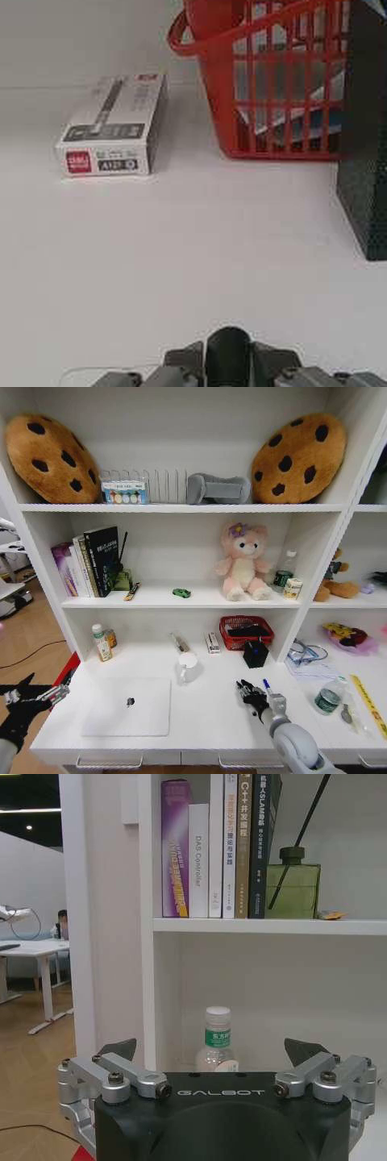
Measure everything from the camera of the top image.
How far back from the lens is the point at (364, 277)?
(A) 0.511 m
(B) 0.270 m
(B)
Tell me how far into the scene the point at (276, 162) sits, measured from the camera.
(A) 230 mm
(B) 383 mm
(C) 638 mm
(B)
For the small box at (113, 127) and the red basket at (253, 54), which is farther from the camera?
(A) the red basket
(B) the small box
(B)
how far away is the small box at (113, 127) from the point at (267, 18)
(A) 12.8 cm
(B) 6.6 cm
(A)
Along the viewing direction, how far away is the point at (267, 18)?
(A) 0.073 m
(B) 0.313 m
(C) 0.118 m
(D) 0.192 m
(B)
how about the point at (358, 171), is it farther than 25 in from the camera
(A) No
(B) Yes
(A)
